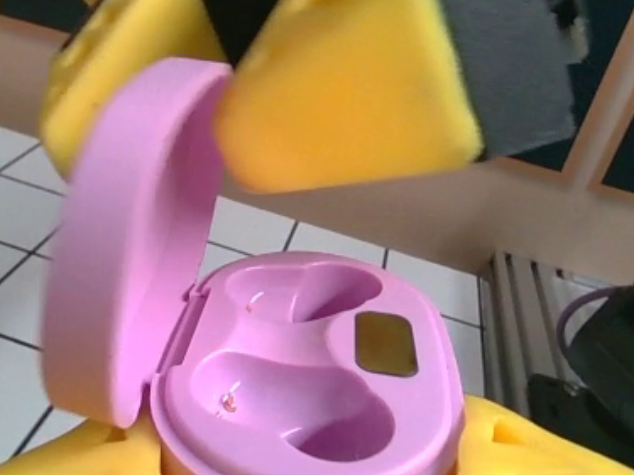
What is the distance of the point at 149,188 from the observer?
65 mm

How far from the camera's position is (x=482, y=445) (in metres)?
0.077

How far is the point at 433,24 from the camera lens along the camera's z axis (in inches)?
3.77

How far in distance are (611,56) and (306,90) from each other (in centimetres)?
65.0

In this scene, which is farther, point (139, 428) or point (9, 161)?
point (9, 161)

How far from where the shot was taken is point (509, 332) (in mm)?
646

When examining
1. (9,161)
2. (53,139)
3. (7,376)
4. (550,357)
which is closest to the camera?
(53,139)

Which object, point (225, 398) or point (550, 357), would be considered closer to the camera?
point (225, 398)

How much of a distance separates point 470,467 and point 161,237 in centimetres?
5.7

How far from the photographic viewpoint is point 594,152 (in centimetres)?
70.6

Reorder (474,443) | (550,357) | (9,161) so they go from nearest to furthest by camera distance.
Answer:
(474,443)
(550,357)
(9,161)

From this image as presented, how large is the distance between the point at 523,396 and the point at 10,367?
401 mm

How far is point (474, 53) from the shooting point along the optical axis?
103 millimetres

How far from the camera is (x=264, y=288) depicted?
0.112 meters

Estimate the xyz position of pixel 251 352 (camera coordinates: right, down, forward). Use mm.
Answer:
(-9, 15, 91)

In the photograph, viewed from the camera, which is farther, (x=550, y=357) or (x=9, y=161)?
(x=9, y=161)

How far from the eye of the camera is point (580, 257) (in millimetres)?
766

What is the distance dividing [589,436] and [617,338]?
0.275 ft

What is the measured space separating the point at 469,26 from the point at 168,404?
7.0 centimetres

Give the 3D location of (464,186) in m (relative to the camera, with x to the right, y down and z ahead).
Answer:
(0.163, -0.057, 0.748)

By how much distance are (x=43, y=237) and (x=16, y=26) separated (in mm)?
306

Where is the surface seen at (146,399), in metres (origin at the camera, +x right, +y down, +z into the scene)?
(-0.022, 0.020, 0.084)

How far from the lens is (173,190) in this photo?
10.5 centimetres
